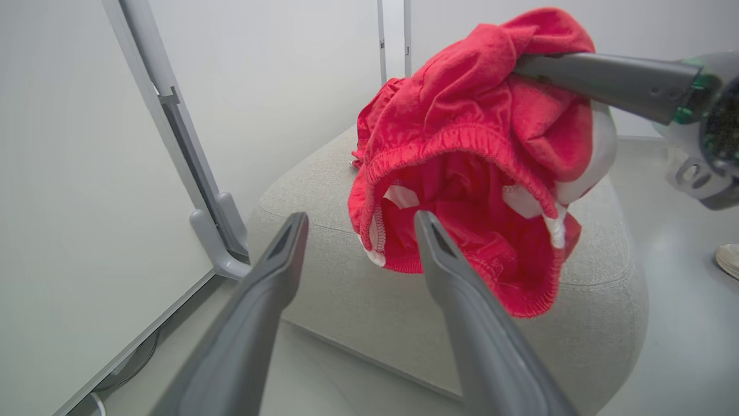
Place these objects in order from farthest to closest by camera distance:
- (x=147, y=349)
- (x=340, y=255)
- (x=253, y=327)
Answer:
(x=147, y=349) > (x=340, y=255) > (x=253, y=327)

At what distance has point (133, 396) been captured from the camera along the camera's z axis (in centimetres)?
53.5

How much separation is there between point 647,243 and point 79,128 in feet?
4.213

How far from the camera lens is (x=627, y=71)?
11.3cm

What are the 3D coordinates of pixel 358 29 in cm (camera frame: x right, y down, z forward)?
(-5.2, -70.8, 116.3)

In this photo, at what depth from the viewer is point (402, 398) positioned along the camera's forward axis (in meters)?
0.504

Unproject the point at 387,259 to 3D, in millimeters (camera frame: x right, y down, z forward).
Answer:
(12, 45, 212)

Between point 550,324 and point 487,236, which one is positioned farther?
point 550,324

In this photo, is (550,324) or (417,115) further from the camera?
(550,324)

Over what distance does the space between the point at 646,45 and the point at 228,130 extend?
1357 mm

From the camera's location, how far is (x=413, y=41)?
51.79 inches

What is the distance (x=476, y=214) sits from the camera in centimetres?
18.7

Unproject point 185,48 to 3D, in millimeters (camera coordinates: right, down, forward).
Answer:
(-385, -311, 566)

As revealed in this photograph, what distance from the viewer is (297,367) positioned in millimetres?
569

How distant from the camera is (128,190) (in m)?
0.515

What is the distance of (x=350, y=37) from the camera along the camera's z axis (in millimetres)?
1118

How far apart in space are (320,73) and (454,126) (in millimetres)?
964

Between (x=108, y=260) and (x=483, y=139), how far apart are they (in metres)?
0.665

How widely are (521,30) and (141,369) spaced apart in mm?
854

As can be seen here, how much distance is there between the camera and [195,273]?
2.198 feet

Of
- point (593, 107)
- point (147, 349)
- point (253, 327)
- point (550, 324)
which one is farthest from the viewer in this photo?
point (147, 349)

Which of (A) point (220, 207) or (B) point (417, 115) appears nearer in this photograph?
(B) point (417, 115)

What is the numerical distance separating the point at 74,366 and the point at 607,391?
81.1 cm
